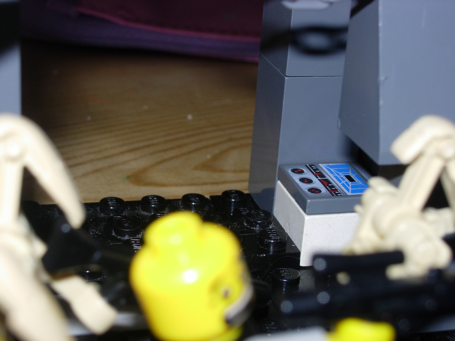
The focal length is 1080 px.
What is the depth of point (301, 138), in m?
0.20
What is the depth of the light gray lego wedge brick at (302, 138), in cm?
20.4
